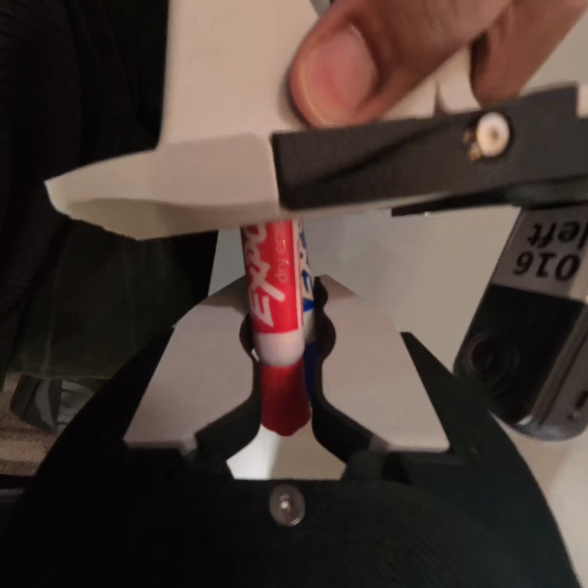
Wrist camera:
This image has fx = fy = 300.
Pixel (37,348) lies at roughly 0.24 m from the camera.
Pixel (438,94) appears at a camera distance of 0.07 m.
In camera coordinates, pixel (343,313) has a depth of 0.10 m.
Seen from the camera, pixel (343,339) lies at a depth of 0.09 m.
